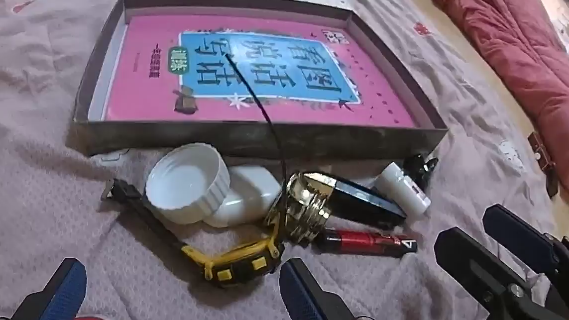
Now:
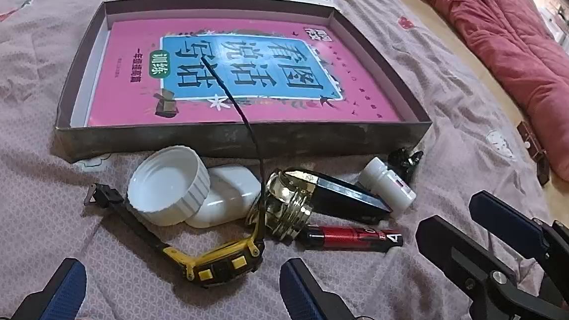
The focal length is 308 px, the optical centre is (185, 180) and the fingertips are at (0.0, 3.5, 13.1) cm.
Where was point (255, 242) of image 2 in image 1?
[275, 243]
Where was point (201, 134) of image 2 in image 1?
[221, 132]
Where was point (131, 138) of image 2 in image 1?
[149, 134]
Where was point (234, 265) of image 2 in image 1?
[254, 265]
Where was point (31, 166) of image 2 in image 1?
[46, 158]
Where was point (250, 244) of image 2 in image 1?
[270, 245]
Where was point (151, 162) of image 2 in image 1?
[170, 158]
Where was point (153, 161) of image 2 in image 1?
[172, 158]
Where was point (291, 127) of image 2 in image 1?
[310, 129]
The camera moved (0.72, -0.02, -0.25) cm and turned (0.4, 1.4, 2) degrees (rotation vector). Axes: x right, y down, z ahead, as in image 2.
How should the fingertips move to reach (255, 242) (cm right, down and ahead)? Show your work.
Same point in image 1: (275, 243)
Lens distortion: too large to triangulate
Estimated depth ≈ 15.6 cm
Right of the camera = (x - centre x) × depth / focal length = (255 - 185) × 15.6 / 308 = 3.5 cm
Down from the camera = (y - centre y) × depth / focal length = (242 - 180) × 15.6 / 308 = 3.1 cm
Offset = (right, down, depth) - fingertips = (3.5, 3.1, 15.6) - (0.0, 3.5, 13.1) = (3.5, -0.4, 2.5) cm
Between the fingers? no
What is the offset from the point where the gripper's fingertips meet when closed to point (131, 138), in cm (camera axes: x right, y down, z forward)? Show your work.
Same point in image 1: (149, 134)
Lens distortion: small
Corrected for the turn = (149, 134) rotated by (-0.4, -1.4, -2) degrees = (140, 137)
Disparity in x = 140 - 131 = 9 px, too small to triangulate
Estimated depth ≈ 19.6 cm
Right of the camera = (x - centre x) × depth / focal length = (131 - 185) × 19.6 / 308 = -3.4 cm
Down from the camera = (y - centre y) × depth / focal length = (138 - 180) × 19.6 / 308 = -2.7 cm
Offset = (right, down, depth) - fingertips = (-3.4, -2.7, 19.6) - (0.0, 3.5, 13.1) = (-3.4, -6.2, 6.5) cm
Between the fingers? no
